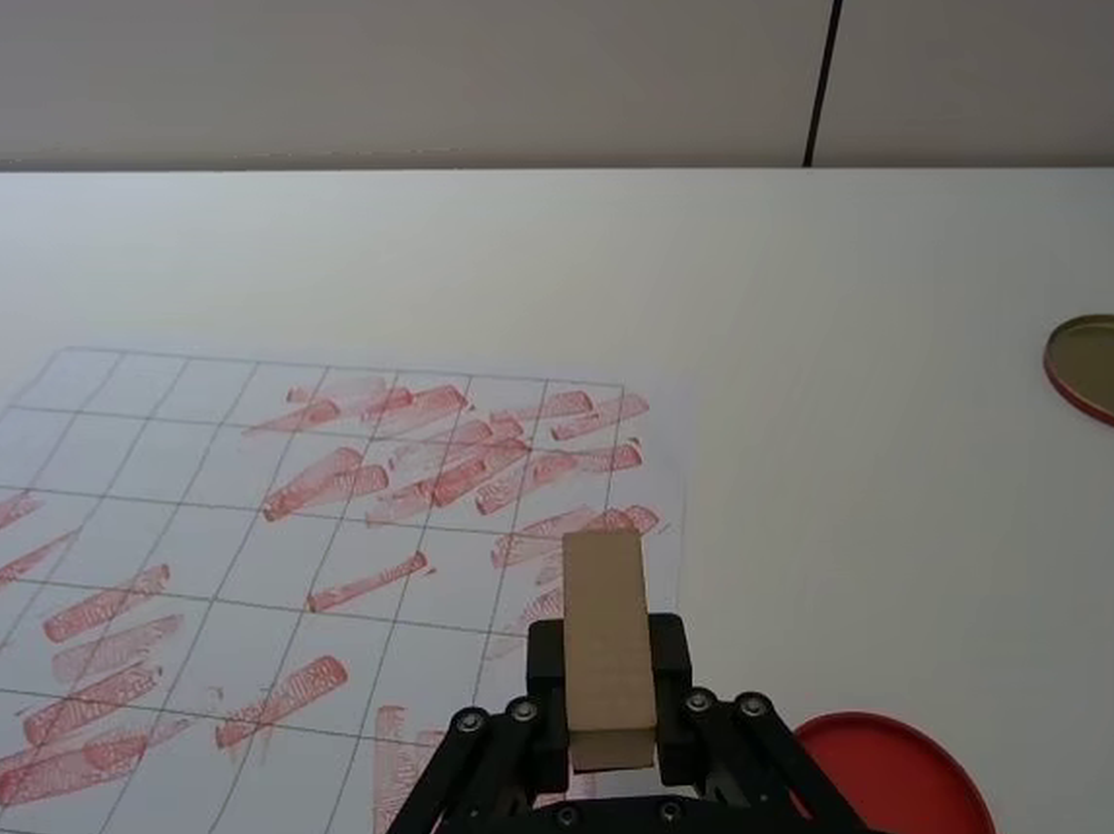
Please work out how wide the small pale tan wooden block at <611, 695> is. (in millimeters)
17 millimeters.
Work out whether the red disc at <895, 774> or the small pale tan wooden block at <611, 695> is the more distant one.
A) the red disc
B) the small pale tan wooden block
A
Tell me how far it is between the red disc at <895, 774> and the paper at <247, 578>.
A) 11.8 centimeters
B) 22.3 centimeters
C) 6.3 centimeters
B
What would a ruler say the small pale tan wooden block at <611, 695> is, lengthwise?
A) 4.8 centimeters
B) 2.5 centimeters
A
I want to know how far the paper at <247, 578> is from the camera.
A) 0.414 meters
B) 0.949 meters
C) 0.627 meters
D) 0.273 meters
D
